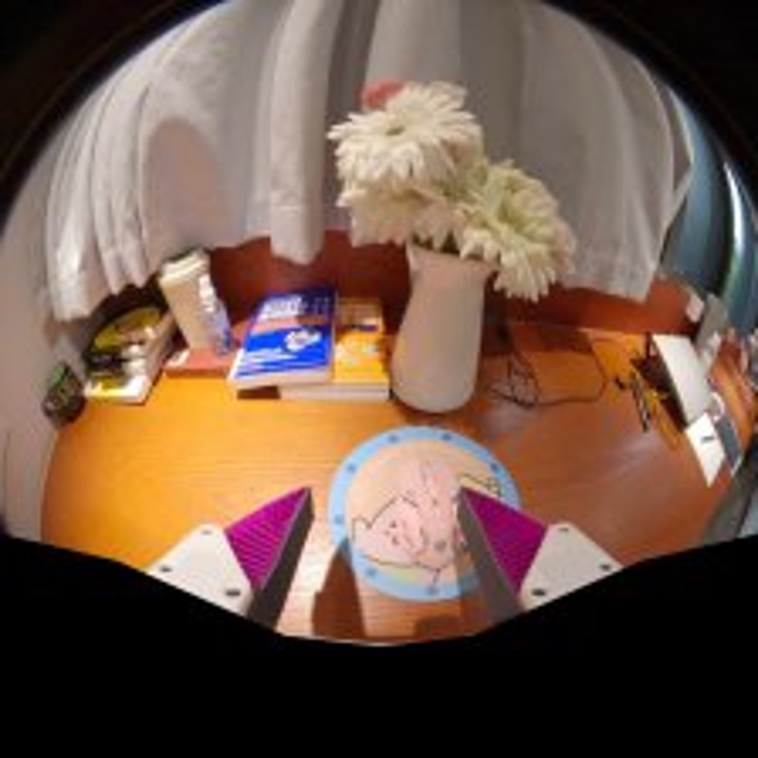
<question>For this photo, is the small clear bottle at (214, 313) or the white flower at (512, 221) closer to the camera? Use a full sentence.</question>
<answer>Out of the small clear bottle at (214, 313) and the white flower at (512, 221), closest to the camera is the white flower.</answer>
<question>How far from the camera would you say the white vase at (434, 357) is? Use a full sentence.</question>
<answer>The depth at the white vase at (434, 357) is 34.8 cm.</answer>
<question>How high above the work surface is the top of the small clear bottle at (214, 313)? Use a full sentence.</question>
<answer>Measured up from the work surface, the highest point of the small clear bottle at (214, 313) is at 15.6 cm.</answer>
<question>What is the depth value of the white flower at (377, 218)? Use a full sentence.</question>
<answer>The z-distance from the camera to the white flower at (377, 218) is 23.0 cm.</answer>
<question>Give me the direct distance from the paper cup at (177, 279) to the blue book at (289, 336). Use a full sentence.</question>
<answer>The Euclidean distance from the paper cup at (177, 279) to the blue book at (289, 336) measures 19.5 cm.</answer>
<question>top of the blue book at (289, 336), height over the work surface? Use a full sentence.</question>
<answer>The top of the blue book at (289, 336) is 6.2 cm above the work surface.</answer>
